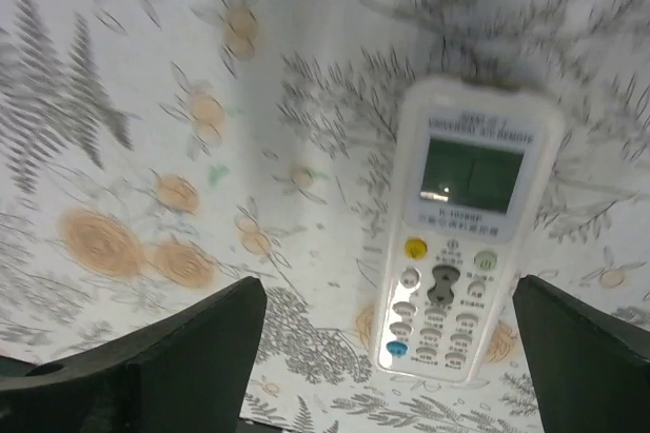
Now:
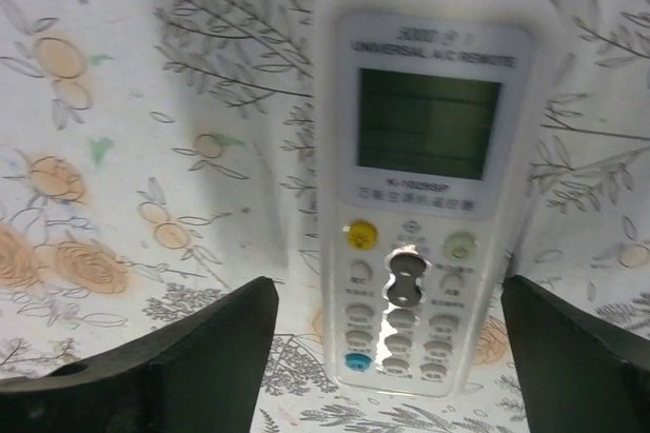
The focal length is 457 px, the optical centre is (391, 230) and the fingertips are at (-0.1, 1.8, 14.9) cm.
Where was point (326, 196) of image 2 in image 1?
[394, 219]
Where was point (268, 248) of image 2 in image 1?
[331, 257]
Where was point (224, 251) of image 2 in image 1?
[296, 257]
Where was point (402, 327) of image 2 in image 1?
[436, 320]
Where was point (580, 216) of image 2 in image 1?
[572, 246]
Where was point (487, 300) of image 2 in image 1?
[501, 305]
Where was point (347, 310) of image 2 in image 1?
[395, 305]
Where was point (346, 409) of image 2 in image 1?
[371, 398]
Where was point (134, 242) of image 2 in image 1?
[224, 246]
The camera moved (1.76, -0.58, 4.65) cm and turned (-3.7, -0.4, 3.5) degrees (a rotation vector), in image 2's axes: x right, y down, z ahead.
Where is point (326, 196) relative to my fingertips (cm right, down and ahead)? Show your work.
In image 1: (394, 219)
Lens distortion: small
Without the rotation = (394, 219) rotated by (3.7, 0.4, -3.5) degrees = (396, 189)
Shift in x = 396 − 326 = 70 px
Pixels from centre = 396 − 391 = 5 px
Depth = (focal length × move right − pixels from centre × move ahead) ÷ shift = (457 × 1.76 − 5 × 4.65) ÷ 70 = (804.32 − 23.25) ÷ 70 = 781.07 ÷ 70 = 11.2 cm
Right of the camera = (x − centre x) × depth ÷ focal length = (326 − 391) × 11.2 ÷ 457 = -1.6 cm
Down from the camera = (y − centre y) × depth ÷ focal length = (196 − 230) × 11.2 ÷ 457 = -0.8 cm
From the fingertips = (right, down, depth) − fingertips = (-1.6, -0.8, 11.2) − (-0.1, 1.8, 14.9) = (-1.5, -2.6, -3.7) cm
Would closing now pinch that exact spot? no
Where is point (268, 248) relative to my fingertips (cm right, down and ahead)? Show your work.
In image 1: (331, 257)
Lens distortion: small
Without the rotation = (331, 257) rotated by (3.7, 0.4, -3.5) degrees = (335, 231)
Shift in x = 335 − 268 = 67 px
Pixels from centre = 335 − 391 = -56 px
Depth = (focal length × move right − pixels from centre × move ahead) ÷ shift = (457 × 1.76 − (-56) × 4.65) ÷ 67 = (804.32 − (-260.4)) ÷ 67 = 1064.72 ÷ 67 = 15.9 cm
Right of the camera = (x − centre x) × depth ÷ focal length = (268 − 391) × 15.9 ÷ 457 = -4.3 cm
Down from the camera = (y − centre y) × depth ÷ focal length = (248 − 230) × 15.9 ÷ 457 = 0.6 cm
From the fingertips = (right, down, depth) − fingertips = (-4.3, 0.6, 15.9) − (-0.1, 1.8, 14.9) = (-4.2, -1.2, 1.0) cm
Would closing now pinch that exact spot? maybe
